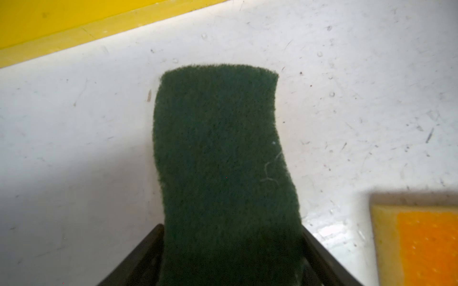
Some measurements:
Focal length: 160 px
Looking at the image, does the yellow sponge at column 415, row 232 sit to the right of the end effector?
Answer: yes
